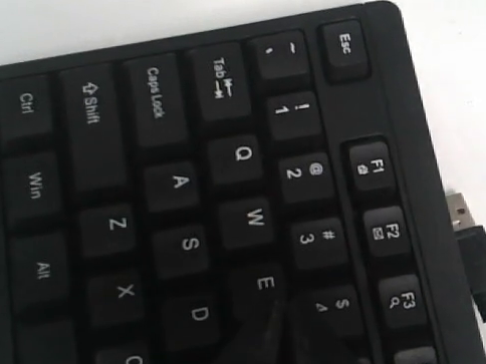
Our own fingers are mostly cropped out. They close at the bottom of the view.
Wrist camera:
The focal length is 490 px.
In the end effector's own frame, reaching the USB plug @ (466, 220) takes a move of 0.059m right, 0.019m up and 0.047m forward.
